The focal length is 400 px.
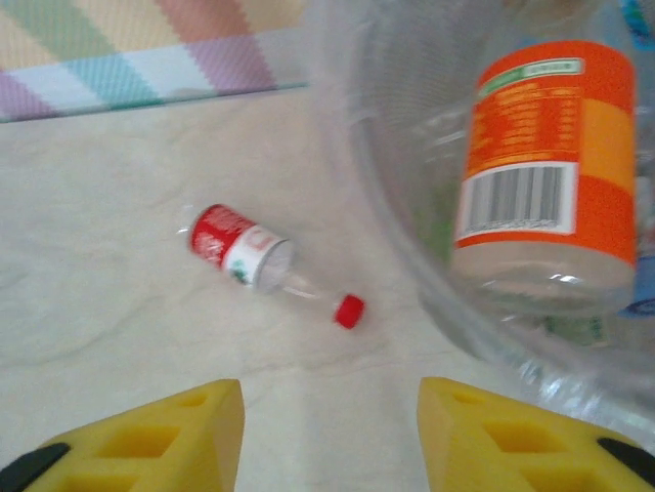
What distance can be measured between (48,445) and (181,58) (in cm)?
52.5

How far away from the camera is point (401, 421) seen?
0.378 m

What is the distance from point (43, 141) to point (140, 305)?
31.9 cm

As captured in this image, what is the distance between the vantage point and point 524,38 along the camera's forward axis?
0.152 meters

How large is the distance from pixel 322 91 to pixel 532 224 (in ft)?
0.319

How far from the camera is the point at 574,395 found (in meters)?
0.117

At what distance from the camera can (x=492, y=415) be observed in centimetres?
7.1

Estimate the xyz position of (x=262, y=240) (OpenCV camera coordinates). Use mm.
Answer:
(-59, -7, 397)

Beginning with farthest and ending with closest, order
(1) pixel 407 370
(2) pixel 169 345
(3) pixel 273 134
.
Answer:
(3) pixel 273 134 > (2) pixel 169 345 > (1) pixel 407 370

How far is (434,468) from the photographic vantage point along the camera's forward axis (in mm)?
80

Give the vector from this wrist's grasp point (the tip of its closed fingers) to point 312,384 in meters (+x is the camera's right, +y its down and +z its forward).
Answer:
(-0.012, 0.103, 0.312)

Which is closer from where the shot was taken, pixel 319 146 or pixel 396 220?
pixel 396 220

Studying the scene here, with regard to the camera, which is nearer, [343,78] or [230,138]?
[343,78]

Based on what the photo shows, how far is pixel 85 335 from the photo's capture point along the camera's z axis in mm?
475

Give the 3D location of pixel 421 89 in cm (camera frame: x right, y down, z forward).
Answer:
(5.0, -8.0, 20.4)

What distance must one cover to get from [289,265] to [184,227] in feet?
0.548

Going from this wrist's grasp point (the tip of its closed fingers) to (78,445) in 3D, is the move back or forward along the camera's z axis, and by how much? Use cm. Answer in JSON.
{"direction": "back", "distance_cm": 3.0}

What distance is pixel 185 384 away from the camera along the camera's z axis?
1.416 feet

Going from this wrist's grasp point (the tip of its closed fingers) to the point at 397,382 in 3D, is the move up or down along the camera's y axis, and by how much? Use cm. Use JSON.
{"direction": "down", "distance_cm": 9.6}

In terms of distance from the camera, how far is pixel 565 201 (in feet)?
0.415

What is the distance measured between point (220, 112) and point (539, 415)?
0.537 meters

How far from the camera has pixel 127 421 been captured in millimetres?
70

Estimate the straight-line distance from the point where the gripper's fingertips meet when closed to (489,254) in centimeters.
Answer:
7.8

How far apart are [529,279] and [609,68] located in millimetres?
78

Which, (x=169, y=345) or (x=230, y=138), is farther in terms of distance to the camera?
(x=230, y=138)

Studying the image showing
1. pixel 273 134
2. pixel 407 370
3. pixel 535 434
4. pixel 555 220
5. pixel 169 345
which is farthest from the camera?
pixel 273 134

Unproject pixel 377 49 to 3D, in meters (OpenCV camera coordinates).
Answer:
(0.024, -0.086, 0.175)
